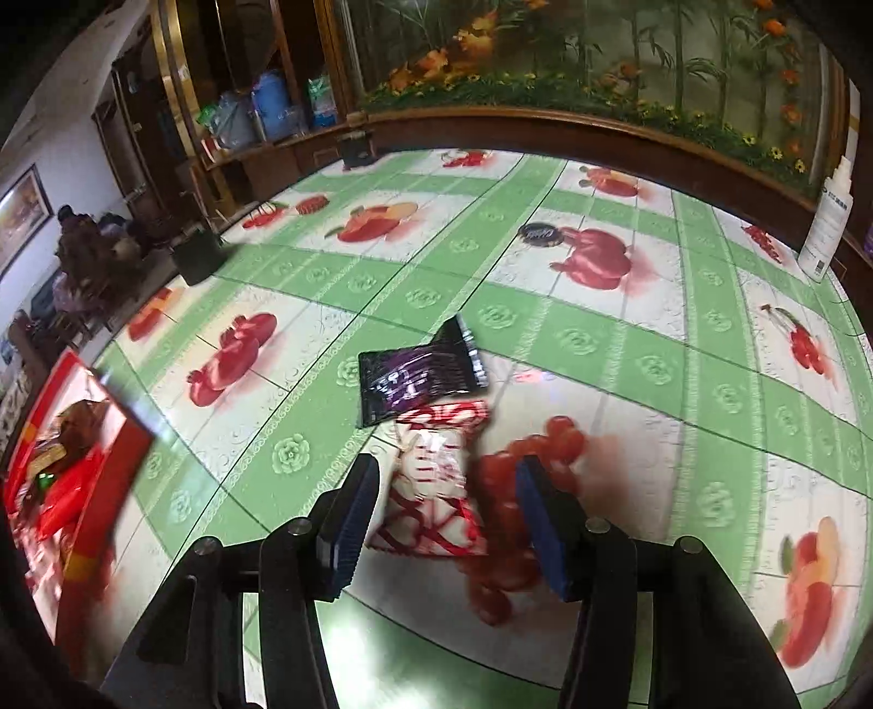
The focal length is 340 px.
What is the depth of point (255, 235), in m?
0.335
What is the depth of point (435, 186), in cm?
33.9
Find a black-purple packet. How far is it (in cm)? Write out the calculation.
Pixel: (414, 377)
Opposite edges: (360, 386), (477, 351)
Span in the image = √((477 - 360)² + (386 - 351)²) = 122 px
Real span ≈ 6.2 cm
Distance = focal length · real span / span in the image = 340 · 6.2 / 122 = 17.3 cm
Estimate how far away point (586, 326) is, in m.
0.184
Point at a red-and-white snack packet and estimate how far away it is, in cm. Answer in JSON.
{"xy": [436, 485], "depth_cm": 13.3}
